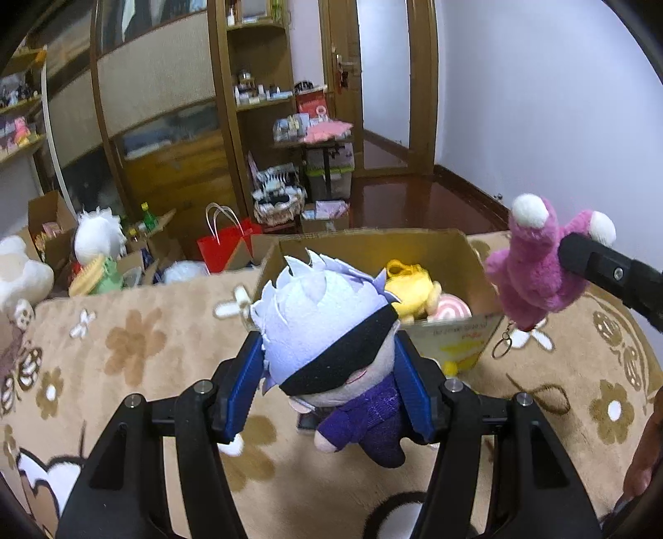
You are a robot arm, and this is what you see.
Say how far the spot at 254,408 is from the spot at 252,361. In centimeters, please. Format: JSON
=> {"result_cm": 21.1}
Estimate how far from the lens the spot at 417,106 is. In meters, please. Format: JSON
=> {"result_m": 1.625}
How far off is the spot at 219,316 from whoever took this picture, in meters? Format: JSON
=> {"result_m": 0.369}
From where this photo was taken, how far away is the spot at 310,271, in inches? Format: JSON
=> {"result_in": 4.6}
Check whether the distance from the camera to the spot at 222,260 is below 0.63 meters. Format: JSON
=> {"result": false}
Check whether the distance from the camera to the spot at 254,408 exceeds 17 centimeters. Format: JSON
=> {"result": true}
